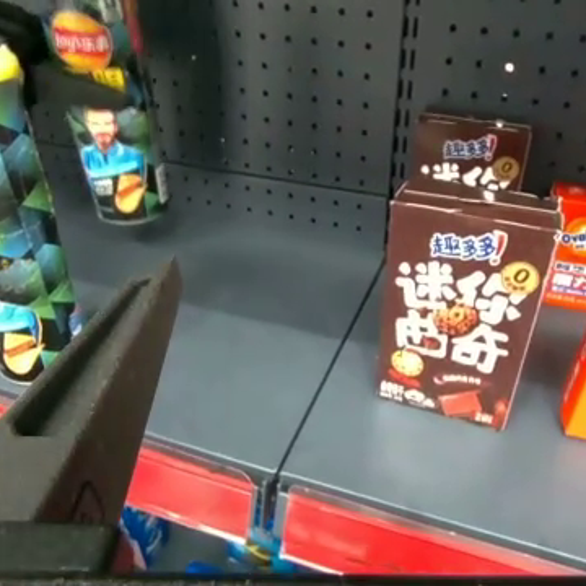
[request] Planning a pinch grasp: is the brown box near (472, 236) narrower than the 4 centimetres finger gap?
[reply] no
